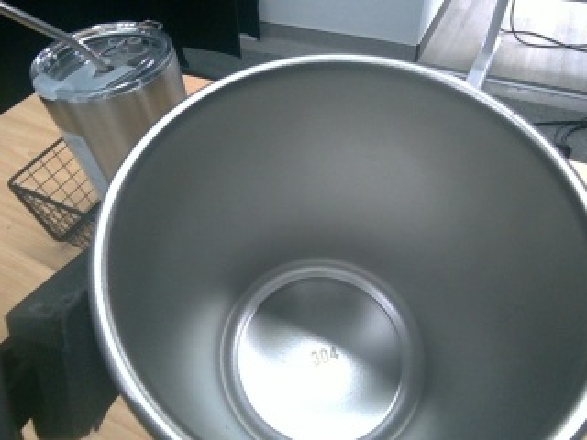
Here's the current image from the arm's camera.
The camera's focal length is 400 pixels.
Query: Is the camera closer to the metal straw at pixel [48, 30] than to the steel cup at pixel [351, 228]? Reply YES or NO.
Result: NO
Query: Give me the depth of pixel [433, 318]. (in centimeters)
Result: 10.1 cm
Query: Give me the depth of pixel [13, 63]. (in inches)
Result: 34.2 in
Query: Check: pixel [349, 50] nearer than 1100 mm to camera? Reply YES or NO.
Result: NO
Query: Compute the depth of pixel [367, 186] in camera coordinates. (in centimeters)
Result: 10.0 cm
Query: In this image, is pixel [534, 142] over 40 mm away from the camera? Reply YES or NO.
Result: YES
